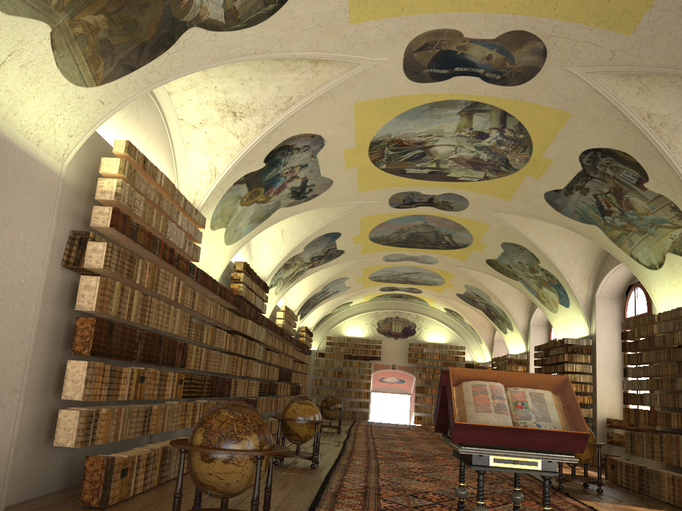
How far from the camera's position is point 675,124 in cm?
1057

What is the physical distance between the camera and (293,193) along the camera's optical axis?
49.5 feet

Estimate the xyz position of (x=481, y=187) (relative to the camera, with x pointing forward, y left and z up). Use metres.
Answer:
(16.26, -3.86, 2.19)

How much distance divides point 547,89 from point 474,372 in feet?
22.5

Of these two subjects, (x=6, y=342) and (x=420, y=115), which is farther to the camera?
(x=420, y=115)

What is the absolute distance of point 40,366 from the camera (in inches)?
295

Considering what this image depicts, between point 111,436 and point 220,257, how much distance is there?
6986mm

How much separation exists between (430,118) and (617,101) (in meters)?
3.68

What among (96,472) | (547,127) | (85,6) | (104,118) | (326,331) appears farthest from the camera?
(326,331)

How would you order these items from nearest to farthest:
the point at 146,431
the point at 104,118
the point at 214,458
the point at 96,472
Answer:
the point at 214,458
the point at 96,472
the point at 104,118
the point at 146,431

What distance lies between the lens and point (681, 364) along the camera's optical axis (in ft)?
38.1

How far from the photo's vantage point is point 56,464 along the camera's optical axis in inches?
316

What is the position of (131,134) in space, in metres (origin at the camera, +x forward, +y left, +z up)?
(9.71, 3.44, 2.19)

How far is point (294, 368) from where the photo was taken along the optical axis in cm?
2726

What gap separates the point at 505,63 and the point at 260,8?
458 cm

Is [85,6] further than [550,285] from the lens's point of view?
No

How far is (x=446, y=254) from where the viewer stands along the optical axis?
24.0m

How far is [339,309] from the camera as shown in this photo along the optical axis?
1432 inches

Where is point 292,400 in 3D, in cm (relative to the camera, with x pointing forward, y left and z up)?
(1282, 105, -290)

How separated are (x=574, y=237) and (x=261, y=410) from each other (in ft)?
37.3

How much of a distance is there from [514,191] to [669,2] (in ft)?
26.0

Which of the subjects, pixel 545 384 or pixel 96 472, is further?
pixel 96 472

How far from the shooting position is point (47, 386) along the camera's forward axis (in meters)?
7.68
